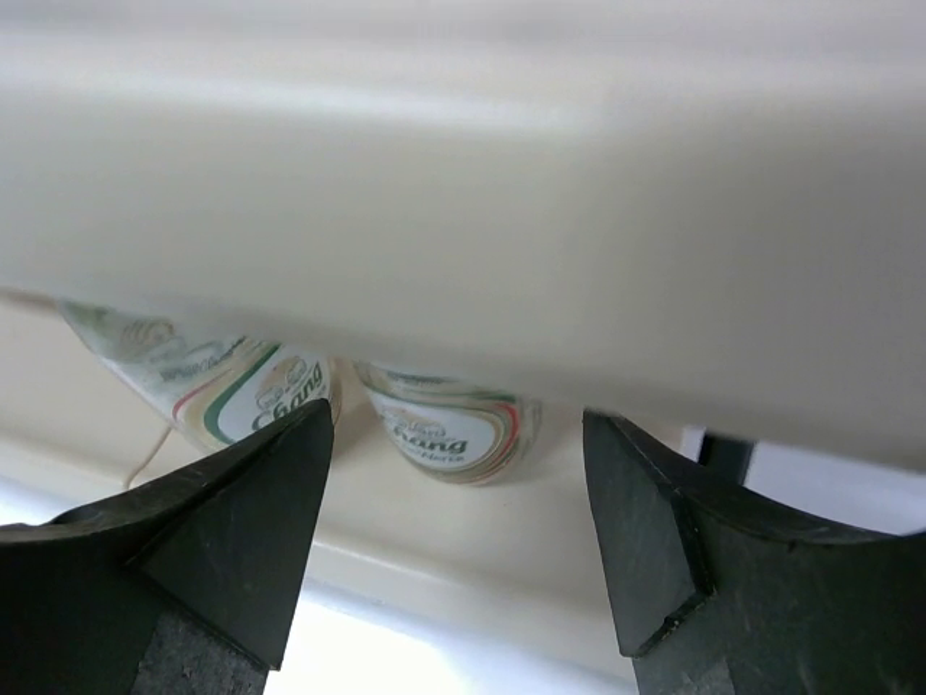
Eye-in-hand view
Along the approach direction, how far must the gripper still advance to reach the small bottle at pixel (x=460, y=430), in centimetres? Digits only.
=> 1.5
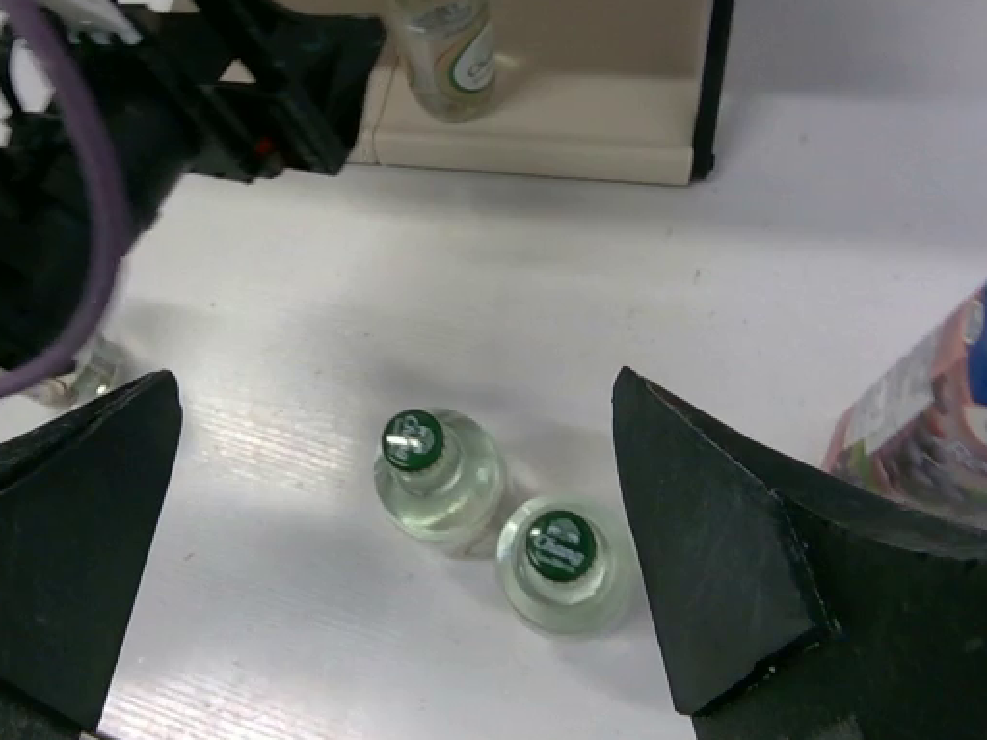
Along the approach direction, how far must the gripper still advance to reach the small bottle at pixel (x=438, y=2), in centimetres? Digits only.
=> 36.0
